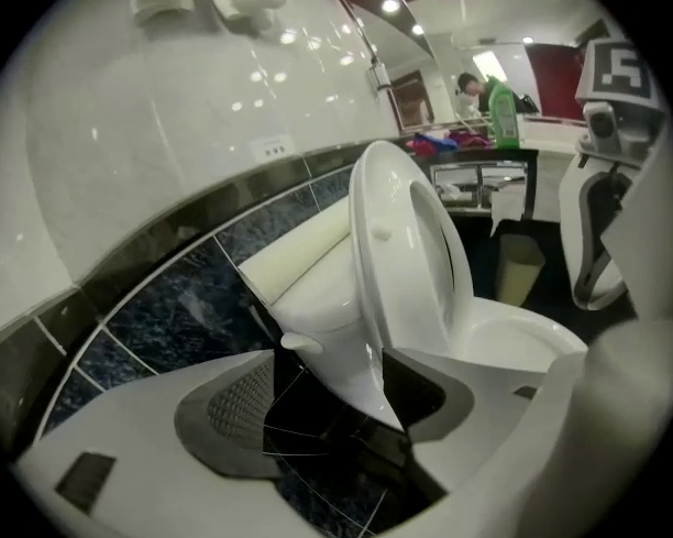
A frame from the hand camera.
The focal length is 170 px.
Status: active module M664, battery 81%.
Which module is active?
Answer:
Module M664
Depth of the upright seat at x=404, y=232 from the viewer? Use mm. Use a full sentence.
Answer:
The upright seat at x=404, y=232 appears at a camera distance of 164 millimeters.
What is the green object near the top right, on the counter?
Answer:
It is a green plastic bottle.
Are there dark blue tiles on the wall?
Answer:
Yes, dark blue tiles run along the lower wall.
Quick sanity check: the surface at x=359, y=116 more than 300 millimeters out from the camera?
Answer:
yes
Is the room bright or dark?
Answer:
Bright
